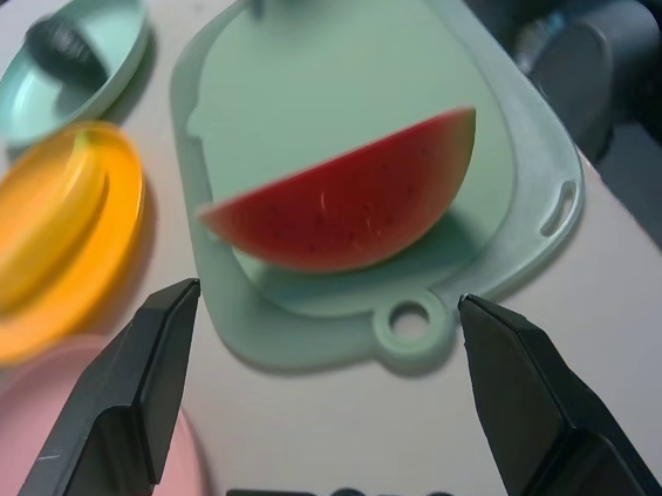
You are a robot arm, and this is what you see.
[INFO] the watermelon overall length: 0.11m.
[INFO] the watermelon depth (from camera): 0.22m.
